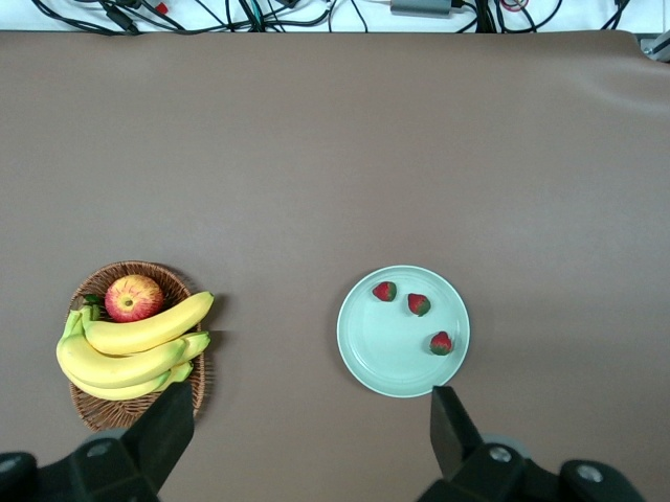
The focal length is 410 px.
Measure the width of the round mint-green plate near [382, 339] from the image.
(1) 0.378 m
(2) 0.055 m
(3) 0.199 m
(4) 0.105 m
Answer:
(3)
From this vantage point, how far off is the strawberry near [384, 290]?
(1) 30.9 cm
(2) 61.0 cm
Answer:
(2)
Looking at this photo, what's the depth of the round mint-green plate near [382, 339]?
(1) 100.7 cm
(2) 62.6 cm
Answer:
(2)
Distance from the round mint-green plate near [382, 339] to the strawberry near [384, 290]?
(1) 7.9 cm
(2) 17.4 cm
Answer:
(1)
